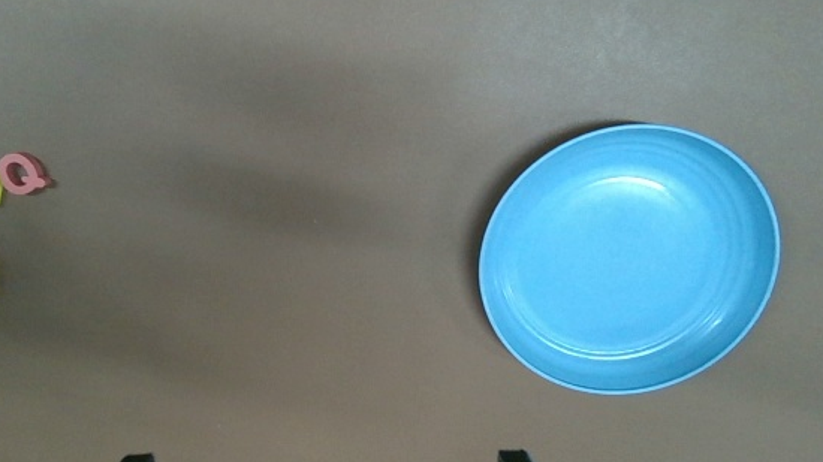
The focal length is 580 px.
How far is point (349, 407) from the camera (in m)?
0.484
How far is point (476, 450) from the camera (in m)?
0.483
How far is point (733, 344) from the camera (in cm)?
40.1
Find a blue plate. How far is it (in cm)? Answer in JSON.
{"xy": [630, 250], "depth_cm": 41.2}
